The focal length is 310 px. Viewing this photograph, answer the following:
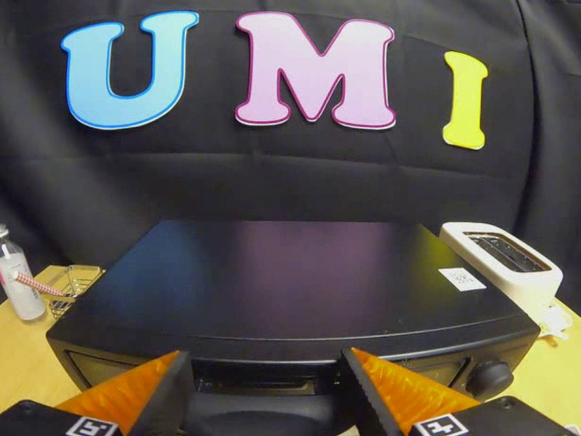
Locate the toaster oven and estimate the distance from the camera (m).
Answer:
(295, 292), 0.203 m

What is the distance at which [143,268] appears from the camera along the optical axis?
224 millimetres

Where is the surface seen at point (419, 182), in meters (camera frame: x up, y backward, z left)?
(0.103, -0.712, -0.319)

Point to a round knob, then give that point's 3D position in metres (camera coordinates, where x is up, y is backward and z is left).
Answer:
(489, 377), at (-0.120, -0.148, -0.138)

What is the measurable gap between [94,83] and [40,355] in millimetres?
634

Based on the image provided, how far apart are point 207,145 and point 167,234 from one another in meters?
0.389

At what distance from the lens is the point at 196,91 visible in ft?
1.912

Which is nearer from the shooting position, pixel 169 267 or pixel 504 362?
pixel 504 362

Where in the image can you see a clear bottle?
[15, 285]

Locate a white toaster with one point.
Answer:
(503, 259)

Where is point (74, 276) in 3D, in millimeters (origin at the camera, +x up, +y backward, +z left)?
(-154, -583, 503)

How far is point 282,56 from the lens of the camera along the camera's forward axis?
0.580 metres

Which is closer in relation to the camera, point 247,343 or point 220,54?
point 247,343

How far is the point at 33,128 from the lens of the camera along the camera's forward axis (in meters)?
0.523

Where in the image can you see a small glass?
(76, 283)

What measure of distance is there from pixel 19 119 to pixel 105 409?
81.9 cm

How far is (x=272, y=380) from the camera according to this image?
142mm

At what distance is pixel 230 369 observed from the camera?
13.7 centimetres

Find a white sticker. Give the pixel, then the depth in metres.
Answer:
(461,279), 0.222 metres

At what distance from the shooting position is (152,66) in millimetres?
546

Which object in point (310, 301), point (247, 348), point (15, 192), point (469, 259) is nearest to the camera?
point (247, 348)

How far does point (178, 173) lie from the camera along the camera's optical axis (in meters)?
0.636

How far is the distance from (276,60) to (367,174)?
0.354 m
